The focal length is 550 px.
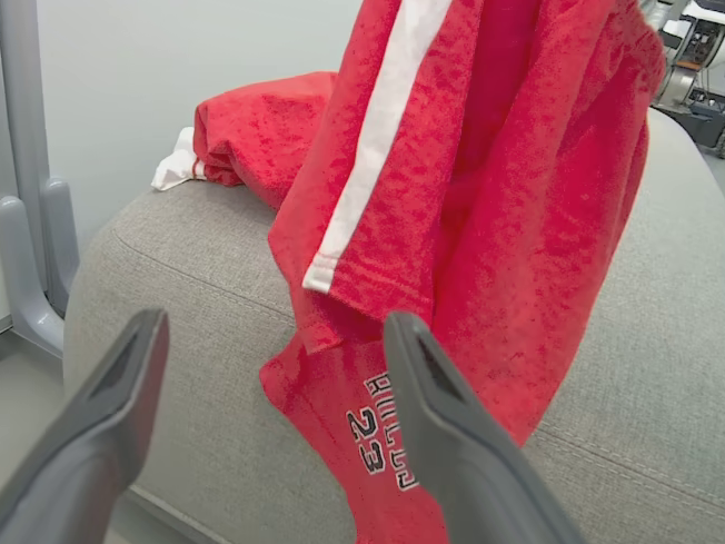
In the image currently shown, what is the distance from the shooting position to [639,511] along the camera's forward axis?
11.70 inches

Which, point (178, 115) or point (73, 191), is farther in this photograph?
point (178, 115)

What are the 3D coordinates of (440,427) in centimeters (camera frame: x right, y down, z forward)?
(1.2, 2.4, 8.7)

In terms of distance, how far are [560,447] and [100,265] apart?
32.2 cm

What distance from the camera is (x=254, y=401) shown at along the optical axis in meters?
0.338

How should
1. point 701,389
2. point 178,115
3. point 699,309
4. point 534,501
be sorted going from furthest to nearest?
point 178,115
point 699,309
point 701,389
point 534,501

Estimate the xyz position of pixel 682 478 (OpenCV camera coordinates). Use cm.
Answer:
(16.1, 10.6, 30.1)

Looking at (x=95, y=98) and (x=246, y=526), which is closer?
(x=246, y=526)

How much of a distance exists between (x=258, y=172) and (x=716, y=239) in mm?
415

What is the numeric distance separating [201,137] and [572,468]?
0.338m

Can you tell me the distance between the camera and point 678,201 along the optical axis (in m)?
0.606

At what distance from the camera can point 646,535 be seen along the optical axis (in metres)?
0.295

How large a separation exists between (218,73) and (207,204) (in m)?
0.528

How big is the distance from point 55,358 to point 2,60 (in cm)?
36.2

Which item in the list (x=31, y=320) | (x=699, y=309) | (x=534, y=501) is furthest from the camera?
(x=31, y=320)

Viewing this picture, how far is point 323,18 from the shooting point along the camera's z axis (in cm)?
112.4

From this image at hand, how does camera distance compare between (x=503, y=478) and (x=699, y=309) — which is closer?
(x=503, y=478)

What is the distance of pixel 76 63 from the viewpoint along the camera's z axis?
1.924 ft

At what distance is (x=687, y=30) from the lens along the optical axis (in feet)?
7.672

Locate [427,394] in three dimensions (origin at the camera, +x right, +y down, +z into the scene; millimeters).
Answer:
(11, 20, 93)

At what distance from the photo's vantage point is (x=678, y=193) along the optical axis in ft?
2.099

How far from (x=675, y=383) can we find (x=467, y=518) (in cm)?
30.6

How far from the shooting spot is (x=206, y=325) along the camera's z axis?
13.73 inches
